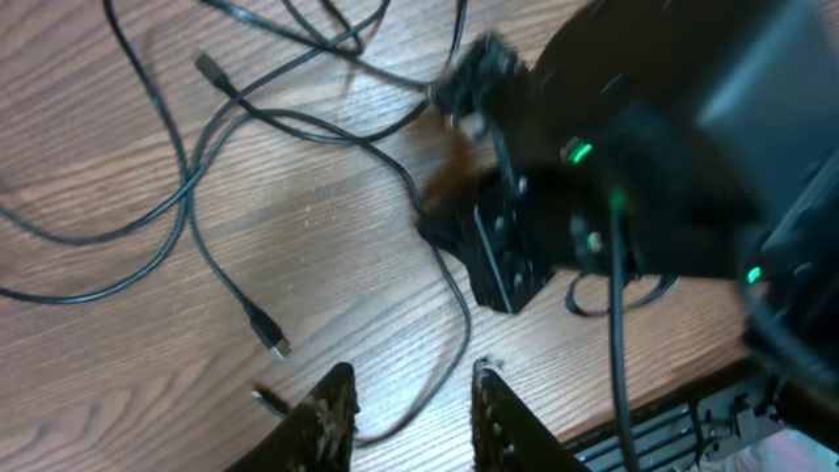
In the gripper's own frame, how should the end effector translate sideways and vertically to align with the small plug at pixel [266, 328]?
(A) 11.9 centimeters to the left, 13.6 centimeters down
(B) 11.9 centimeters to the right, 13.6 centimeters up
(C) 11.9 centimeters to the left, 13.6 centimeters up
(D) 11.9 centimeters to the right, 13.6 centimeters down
(A) 11.9 centimeters to the left, 13.6 centimeters down

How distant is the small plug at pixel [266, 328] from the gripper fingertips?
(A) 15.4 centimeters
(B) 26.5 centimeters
(B) 26.5 centimeters

